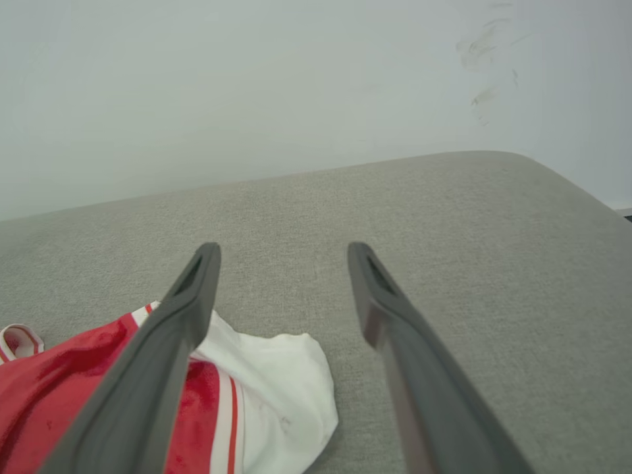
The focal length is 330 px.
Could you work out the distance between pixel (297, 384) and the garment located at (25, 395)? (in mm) about 155 millimetres
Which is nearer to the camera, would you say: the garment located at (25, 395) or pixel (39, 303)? the garment located at (25, 395)
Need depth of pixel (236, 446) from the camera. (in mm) about 178 millimetres
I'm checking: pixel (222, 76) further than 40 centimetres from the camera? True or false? true
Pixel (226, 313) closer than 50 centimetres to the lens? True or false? true
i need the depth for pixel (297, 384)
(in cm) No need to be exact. about 19 centimetres
